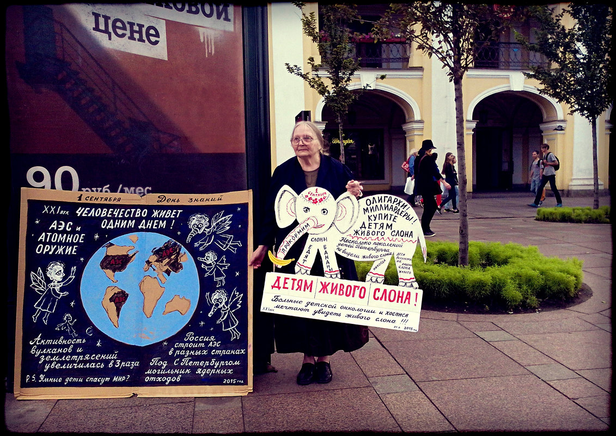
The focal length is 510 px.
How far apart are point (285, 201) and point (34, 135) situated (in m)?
1.53

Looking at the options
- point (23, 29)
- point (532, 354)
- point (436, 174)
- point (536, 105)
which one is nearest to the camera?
point (23, 29)

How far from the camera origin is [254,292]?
3.28m

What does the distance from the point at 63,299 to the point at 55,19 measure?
1614 millimetres

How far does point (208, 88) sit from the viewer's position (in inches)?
125

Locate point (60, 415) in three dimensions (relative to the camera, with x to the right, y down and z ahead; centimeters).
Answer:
(-135, 108, 282)

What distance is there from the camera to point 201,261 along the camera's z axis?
3.05 metres

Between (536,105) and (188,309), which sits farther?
(536,105)

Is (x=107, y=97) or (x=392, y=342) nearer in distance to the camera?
(x=107, y=97)

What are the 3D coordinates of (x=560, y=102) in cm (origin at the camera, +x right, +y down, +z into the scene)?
(593, -273, 1209)

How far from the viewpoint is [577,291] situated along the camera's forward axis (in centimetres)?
529

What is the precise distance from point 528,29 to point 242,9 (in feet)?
65.0

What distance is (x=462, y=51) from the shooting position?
218 inches

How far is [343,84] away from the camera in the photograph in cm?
980

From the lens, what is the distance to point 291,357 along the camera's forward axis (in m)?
3.80

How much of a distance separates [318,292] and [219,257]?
2.08 ft

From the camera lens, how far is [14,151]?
3.04m

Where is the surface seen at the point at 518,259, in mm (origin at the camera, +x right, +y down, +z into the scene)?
(2358, 463, 5754)

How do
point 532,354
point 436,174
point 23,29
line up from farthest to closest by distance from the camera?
point 436,174 > point 532,354 > point 23,29

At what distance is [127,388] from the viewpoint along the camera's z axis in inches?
116

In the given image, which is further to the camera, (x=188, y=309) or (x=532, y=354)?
(x=532, y=354)

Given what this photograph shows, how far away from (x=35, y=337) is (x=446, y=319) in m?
3.27

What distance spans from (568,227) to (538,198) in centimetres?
464
